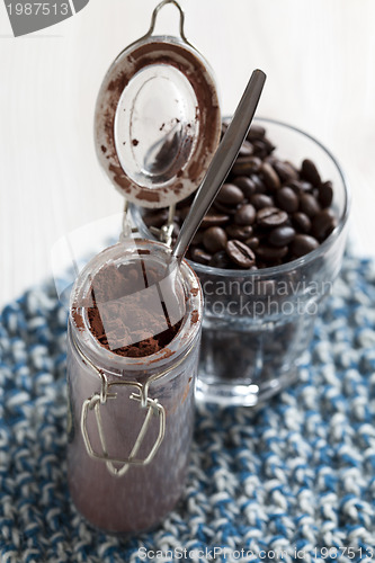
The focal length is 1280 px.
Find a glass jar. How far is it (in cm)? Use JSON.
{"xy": [131, 407], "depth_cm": 50.3}
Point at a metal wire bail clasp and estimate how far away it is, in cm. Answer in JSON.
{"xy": [149, 414], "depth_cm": 49.3}
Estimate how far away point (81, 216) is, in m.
0.720
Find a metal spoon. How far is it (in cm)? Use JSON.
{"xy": [221, 162], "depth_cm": 49.9}
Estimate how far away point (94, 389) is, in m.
0.507
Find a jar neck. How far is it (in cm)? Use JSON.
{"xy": [132, 363], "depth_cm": 48.3}
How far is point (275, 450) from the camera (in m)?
0.591
